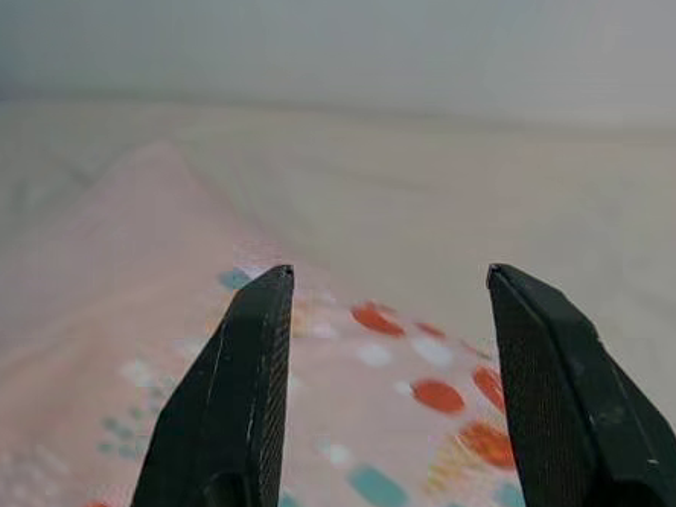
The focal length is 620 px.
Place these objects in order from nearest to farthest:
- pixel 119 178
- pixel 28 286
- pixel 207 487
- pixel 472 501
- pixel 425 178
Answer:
1. pixel 207 487
2. pixel 472 501
3. pixel 28 286
4. pixel 119 178
5. pixel 425 178

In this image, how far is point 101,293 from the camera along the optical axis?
0.407 meters

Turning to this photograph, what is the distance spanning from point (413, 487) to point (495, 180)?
58.3 centimetres

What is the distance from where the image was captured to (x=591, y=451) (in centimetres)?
7.1

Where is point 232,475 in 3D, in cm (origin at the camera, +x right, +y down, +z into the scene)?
(-1.2, 2.4, 6.9)

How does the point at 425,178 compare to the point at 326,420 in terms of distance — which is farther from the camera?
the point at 425,178

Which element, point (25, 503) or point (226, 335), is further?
point (25, 503)

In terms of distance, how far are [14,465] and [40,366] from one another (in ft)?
0.194

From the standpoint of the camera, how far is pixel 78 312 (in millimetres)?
394

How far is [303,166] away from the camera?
823 mm

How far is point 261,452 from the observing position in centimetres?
7.6

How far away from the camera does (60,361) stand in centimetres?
36.4

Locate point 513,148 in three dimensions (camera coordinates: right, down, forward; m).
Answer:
(0.252, -0.151, 0.877)

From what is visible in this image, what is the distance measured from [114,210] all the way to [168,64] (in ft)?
1.597

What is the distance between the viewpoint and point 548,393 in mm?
83

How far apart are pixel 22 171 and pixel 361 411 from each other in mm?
675

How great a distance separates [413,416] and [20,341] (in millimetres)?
242

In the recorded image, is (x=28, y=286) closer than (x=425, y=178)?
Yes

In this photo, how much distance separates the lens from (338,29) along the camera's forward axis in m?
0.865

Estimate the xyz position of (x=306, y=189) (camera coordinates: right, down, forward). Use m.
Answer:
(-0.040, -0.083, 0.791)

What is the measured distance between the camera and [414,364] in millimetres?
384

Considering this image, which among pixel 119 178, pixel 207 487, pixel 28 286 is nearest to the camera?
pixel 207 487

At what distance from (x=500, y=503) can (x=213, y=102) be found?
0.781 meters
